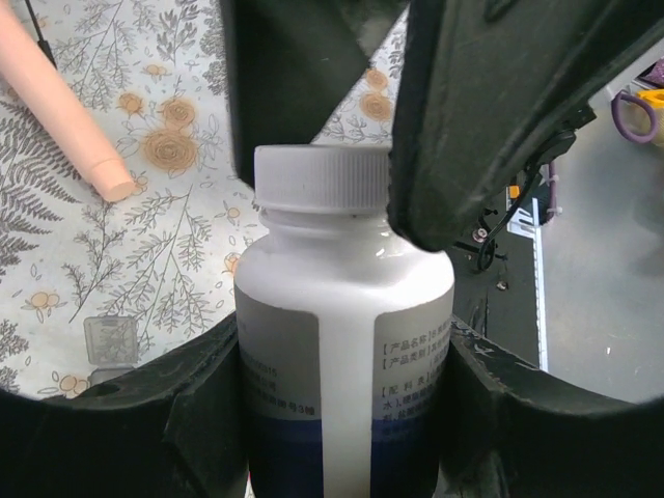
(1) Between the white cap at (322, 178) and the peach-coloured rod at (34, 78), which is further from where the shot was taken?
Solution: peach-coloured rod
(2) Can you see whether the white round bottle at (344, 280) or the surface at (97, 294) is farther from the camera?
Solution: surface at (97, 294)
(3) What's the distance to the surface at (189, 478) from the camera position in m? Digits only.
Solution: 0.078
(4) At what distance from the camera does the surface at (431, 191) appear in m? Digits only.
Solution: 0.066
(5) Measure the straight-line distance from the white round bottle at (344, 280) to the peach-coloured rod at (34, 78). Report lengths in m. Digits only.
Solution: 0.367
(6) depth of the surface at (276, 464)
Report lengths in m. Digits only.
Solution: 0.097
